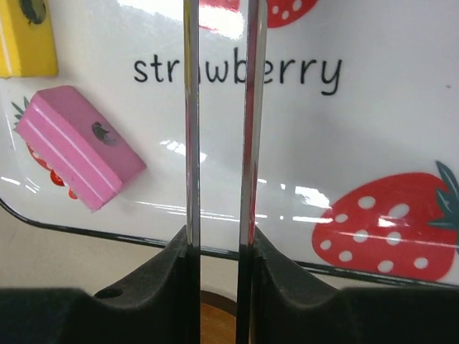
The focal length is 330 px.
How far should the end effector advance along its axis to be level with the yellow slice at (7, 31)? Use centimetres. around 8.1 centimetres
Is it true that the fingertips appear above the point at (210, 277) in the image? yes
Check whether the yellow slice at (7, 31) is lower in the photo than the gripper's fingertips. no
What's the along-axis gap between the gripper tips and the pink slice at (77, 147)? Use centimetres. around 4.8 centimetres
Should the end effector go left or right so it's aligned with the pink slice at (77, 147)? left
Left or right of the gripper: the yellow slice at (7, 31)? left
